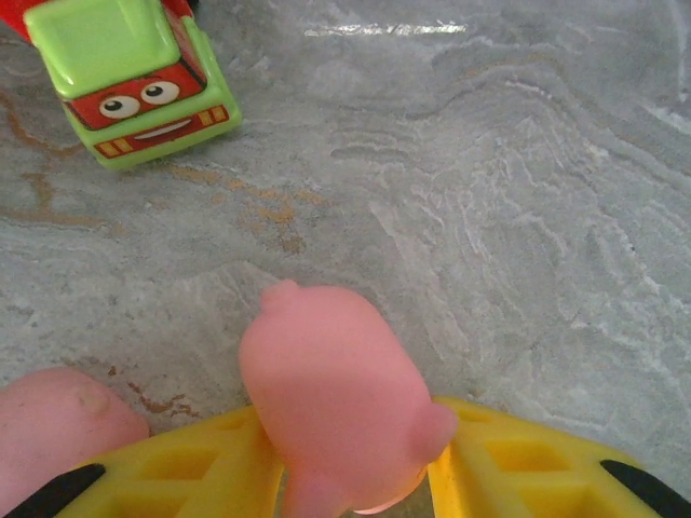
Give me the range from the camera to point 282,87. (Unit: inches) Looks like 4 inches.
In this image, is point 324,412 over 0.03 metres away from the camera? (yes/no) yes
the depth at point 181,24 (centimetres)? Maybe 7 centimetres.
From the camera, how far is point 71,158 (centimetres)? Maybe 9 centimetres.
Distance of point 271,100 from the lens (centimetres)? Maybe 9 centimetres.
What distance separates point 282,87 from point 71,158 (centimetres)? Approximately 5 centimetres.
